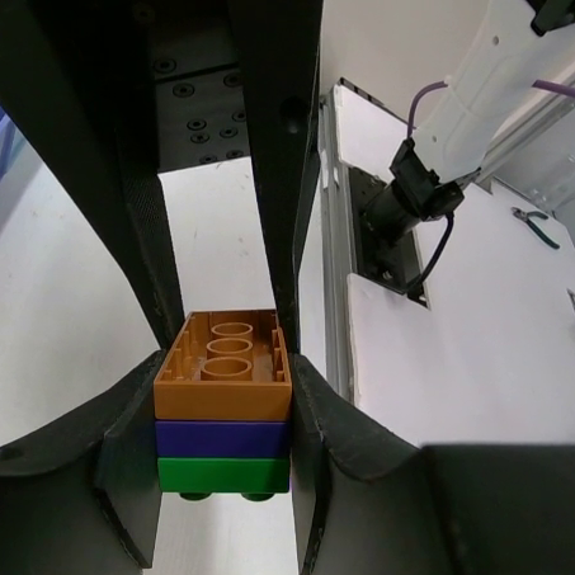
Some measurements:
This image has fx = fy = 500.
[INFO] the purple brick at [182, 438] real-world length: 3cm
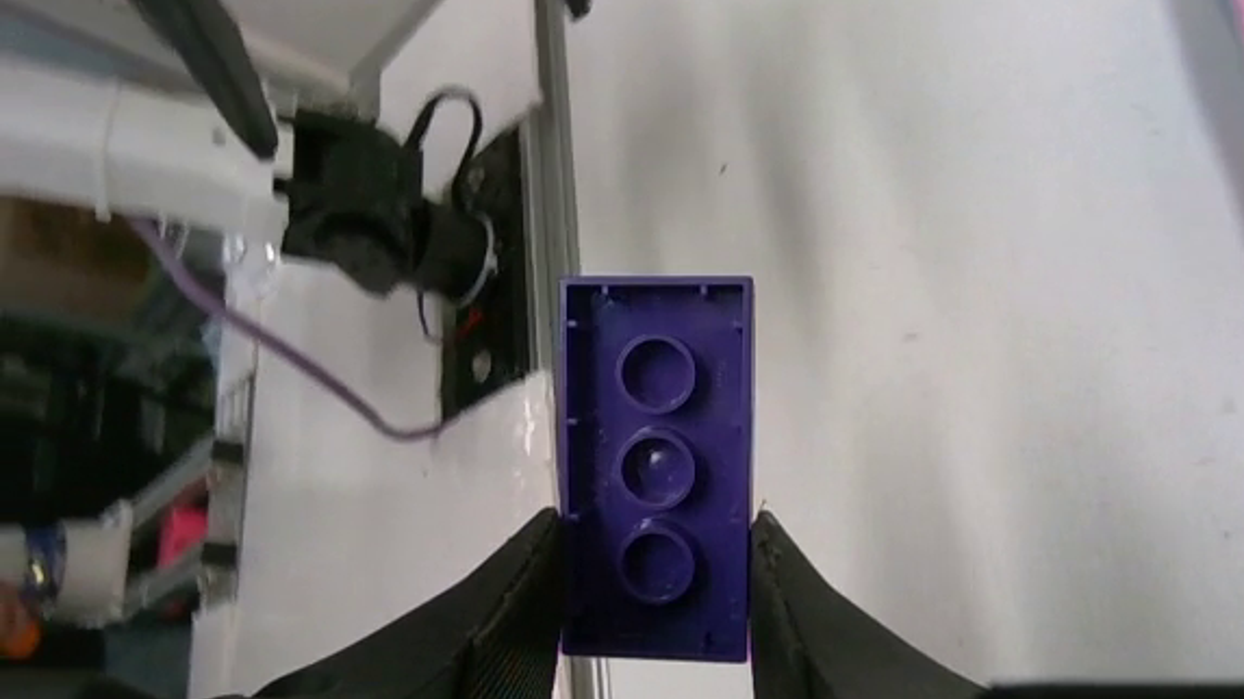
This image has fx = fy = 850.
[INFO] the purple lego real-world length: 6cm
